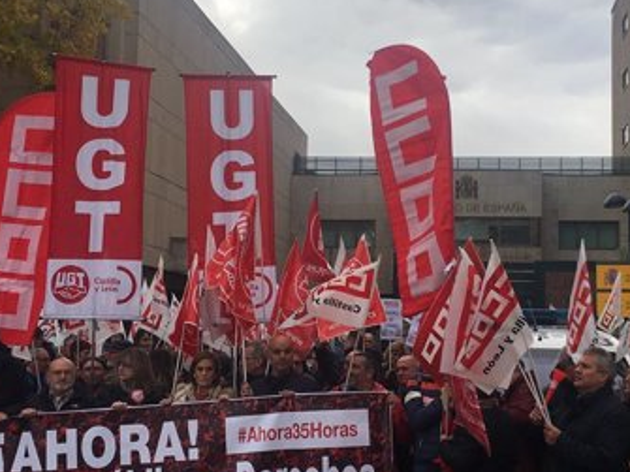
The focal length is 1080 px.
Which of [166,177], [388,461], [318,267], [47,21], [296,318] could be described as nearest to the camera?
[388,461]

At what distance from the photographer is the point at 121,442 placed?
7.40m

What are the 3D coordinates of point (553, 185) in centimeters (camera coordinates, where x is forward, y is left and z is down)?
(5725, -1280, -272)

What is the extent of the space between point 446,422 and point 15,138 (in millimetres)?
5313

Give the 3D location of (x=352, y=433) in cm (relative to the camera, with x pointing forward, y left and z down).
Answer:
(736, -26, 134)

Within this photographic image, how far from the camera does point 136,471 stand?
24.1 feet

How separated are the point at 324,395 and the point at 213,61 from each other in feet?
120

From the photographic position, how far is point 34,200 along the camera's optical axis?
10.0 metres

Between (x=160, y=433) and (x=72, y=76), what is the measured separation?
3952 mm

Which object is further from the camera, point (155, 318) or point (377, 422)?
point (155, 318)

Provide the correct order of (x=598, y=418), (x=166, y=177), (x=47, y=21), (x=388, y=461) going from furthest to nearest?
1. (x=166, y=177)
2. (x=47, y=21)
3. (x=388, y=461)
4. (x=598, y=418)

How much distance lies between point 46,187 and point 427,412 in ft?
15.1

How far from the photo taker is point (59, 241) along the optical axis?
9.55 meters

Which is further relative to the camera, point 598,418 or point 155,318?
point 155,318

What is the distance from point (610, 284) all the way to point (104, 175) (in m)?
13.0

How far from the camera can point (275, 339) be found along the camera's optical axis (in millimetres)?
7827

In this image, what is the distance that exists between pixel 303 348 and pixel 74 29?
18201 millimetres

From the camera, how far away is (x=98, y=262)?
958cm

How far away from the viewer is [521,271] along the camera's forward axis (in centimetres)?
2235

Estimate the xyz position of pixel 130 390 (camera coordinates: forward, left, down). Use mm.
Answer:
(9271, 1537, 1296)

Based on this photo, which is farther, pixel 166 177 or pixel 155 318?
pixel 166 177

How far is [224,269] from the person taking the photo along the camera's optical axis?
9163mm

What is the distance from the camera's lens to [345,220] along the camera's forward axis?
56892mm
